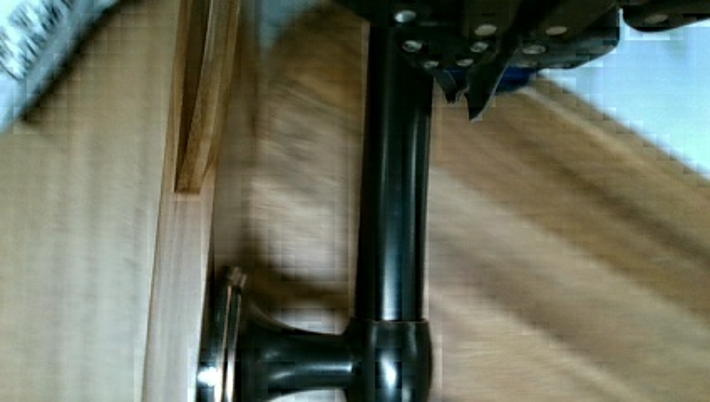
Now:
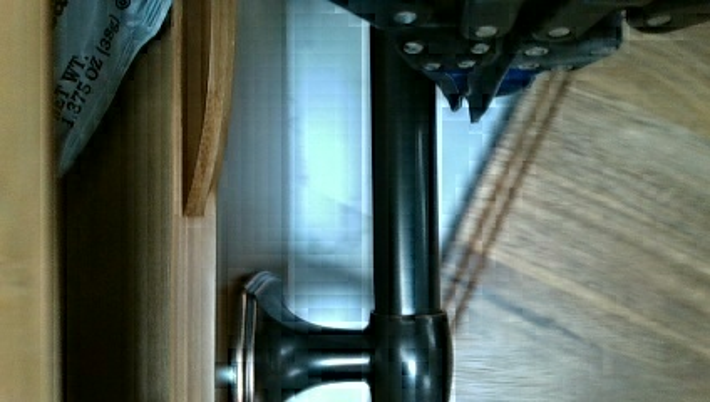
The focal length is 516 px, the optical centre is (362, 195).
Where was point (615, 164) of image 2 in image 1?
[327, 173]
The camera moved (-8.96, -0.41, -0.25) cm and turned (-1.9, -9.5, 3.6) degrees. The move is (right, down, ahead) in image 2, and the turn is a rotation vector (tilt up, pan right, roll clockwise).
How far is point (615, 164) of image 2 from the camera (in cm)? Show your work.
Same point in image 1: (327, 173)
Lens distortion: small
Without the rotation = (327, 173) rotated by (1.9, 9.5, -3.6) degrees = (411, 155)
Disparity in x = 411 - 615 = -204 px
Pixels from centre = 411 - 362 = 49 px
Depth = (focal length * move right - pixels from centre * move ahead) / disparity = (516 * (-8.96) - 49 * (-0.25)) / (-204) = (-4623.36 - (-12.25)) / (-204) = -4611.11 / (-204) = 22.6 cm
